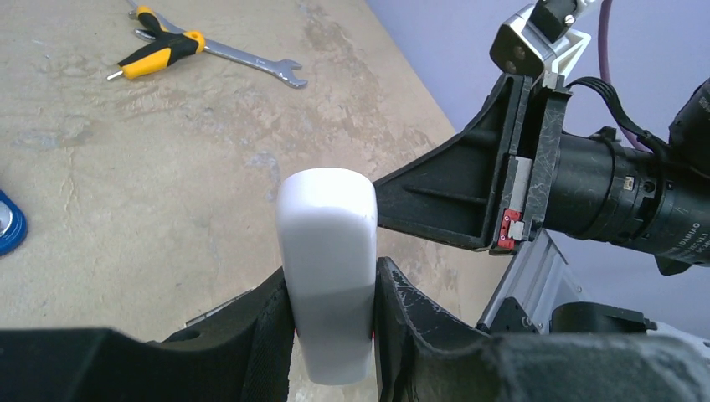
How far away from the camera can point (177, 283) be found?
0.252 metres

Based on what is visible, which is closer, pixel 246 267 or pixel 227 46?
pixel 246 267

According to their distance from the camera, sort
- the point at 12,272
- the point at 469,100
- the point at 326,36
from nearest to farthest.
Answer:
the point at 12,272 < the point at 326,36 < the point at 469,100

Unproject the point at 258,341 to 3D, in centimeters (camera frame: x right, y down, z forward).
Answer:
(-2.3, 3.1, 8.1)

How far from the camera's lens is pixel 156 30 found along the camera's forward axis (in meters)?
0.307

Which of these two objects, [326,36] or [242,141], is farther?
[326,36]

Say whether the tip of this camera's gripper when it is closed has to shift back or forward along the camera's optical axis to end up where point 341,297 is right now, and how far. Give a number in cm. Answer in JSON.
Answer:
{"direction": "back", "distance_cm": 3.6}

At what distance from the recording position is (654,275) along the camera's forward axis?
53.4 centimetres

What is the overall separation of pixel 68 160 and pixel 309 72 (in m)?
0.262

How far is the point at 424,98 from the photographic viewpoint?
22.24 inches

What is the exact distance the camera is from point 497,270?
1.626ft

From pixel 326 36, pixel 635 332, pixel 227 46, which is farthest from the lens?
pixel 326 36

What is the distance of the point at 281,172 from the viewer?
0.344 metres

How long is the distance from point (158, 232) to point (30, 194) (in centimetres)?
7.5

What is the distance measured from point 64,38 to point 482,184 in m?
0.325

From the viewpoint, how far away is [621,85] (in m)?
0.455

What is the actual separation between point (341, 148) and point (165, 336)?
0.251 metres

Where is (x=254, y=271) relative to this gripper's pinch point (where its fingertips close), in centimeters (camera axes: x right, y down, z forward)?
(-7.8, 2.9, 14.1)

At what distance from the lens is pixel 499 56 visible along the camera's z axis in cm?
24.8

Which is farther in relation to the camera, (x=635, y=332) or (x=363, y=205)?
(x=635, y=332)

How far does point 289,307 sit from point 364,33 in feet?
1.670

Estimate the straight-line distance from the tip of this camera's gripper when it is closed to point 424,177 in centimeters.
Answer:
8.6

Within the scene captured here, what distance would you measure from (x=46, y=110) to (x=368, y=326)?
0.903ft

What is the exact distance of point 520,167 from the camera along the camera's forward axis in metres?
0.186

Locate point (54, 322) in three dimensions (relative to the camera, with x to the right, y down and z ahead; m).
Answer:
(-0.177, 0.068, 0.206)

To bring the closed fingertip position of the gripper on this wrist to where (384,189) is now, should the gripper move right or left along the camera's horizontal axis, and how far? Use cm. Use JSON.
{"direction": "right", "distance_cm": 2.2}

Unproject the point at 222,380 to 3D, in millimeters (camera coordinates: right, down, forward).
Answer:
(-23, 29, 59)
